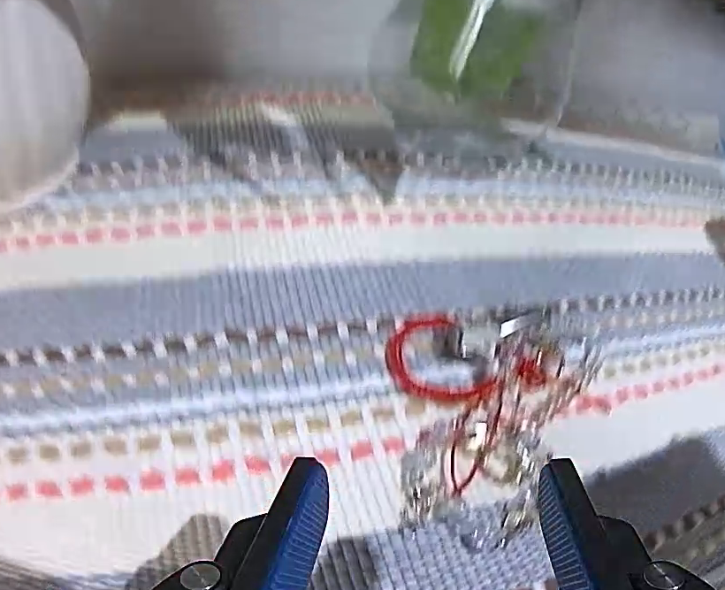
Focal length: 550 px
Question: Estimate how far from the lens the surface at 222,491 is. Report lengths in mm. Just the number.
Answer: 174

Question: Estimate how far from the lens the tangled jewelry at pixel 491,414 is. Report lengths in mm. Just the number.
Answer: 215

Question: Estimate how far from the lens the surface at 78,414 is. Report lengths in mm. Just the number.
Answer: 181

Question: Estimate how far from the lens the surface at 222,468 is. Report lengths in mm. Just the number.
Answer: 180

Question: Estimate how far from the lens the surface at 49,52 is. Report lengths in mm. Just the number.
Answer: 198

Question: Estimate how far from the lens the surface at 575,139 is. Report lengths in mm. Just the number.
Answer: 400

